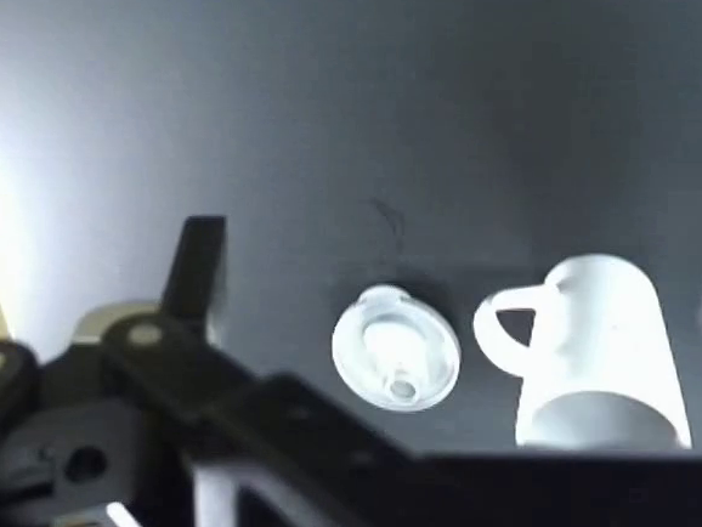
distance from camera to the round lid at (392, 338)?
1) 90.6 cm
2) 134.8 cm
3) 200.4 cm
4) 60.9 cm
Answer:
4
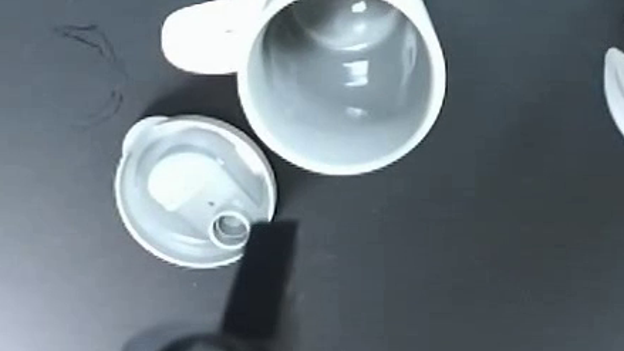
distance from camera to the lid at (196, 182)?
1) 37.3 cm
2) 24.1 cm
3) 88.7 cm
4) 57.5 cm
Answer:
4
